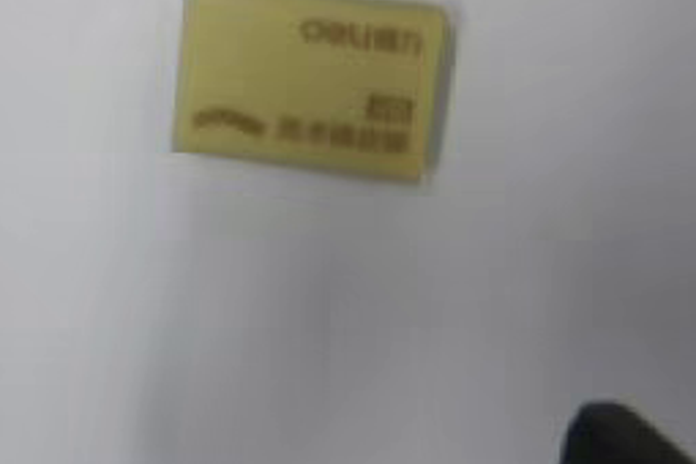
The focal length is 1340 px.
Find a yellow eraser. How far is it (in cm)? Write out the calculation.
Pixel: (301, 77)
Edge pixels: (180, 61), (434, 95)
Size in the image = sqrt((434 - 180)^2 + (95 - 61)^2) = 256 px
Actual size: about 3.1 cm
Distance from the camera = focal length * actual size / size in the image = 1340 * 3.1 / 256 = 16.2 cm
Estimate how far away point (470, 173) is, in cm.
17.2
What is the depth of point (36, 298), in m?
0.182
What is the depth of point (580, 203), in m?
0.172
